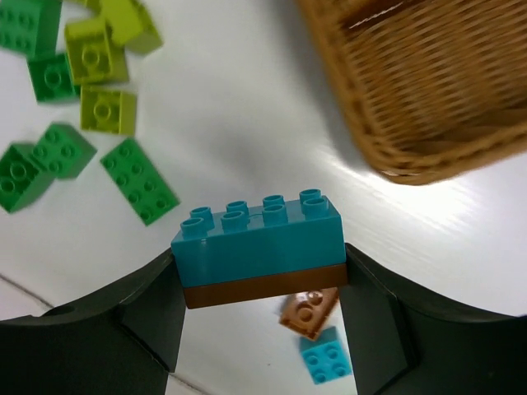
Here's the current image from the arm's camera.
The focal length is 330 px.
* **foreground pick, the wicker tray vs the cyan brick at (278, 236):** The cyan brick.
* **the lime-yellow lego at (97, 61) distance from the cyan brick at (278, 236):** 19.6 cm.
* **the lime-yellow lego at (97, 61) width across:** 3.6 cm.
